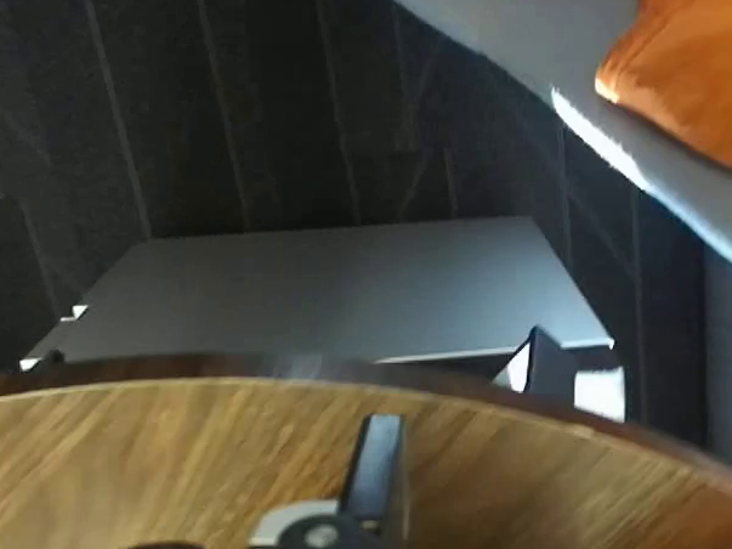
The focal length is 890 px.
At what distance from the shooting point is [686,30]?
622 mm

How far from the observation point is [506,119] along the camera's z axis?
1.345 metres

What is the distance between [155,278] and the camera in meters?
1.147

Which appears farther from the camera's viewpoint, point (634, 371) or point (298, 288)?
point (634, 371)

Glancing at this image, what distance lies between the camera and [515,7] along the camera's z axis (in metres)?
0.811

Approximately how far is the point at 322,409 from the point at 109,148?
1144 mm

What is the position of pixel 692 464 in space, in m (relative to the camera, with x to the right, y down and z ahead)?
(0.120, 0.070, 0.313)

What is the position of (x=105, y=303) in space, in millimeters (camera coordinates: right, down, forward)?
(-297, 35, 1078)

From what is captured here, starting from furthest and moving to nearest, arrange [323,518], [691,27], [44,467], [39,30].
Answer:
[39,30] → [691,27] → [44,467] → [323,518]

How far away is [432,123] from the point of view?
1347 mm

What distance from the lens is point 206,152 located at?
1368 mm

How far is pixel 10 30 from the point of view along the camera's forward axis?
1.316 m

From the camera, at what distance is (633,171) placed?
2.316ft

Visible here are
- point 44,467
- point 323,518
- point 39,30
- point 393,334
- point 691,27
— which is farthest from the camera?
point 39,30

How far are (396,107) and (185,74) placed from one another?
0.989ft

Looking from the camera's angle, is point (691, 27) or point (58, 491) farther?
point (691, 27)

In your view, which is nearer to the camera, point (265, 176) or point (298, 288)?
point (298, 288)

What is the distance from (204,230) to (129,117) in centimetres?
19.1

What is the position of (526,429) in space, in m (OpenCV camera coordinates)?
(0.055, 0.054, 0.301)

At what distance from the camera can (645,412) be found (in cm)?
150.3

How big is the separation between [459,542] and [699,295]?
4.047ft

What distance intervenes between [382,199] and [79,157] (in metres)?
0.442

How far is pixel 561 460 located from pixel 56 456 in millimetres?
173
